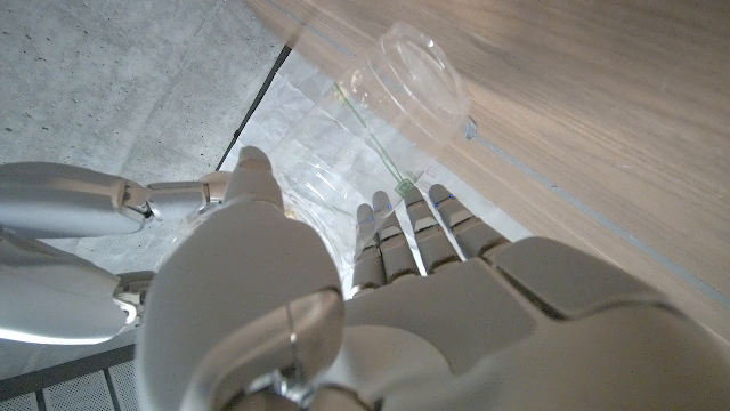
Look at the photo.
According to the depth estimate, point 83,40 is 60.9 cm from the camera.
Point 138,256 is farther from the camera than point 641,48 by 94.2 cm.
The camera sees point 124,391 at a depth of 116.7 cm.
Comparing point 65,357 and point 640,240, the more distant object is point 65,357.
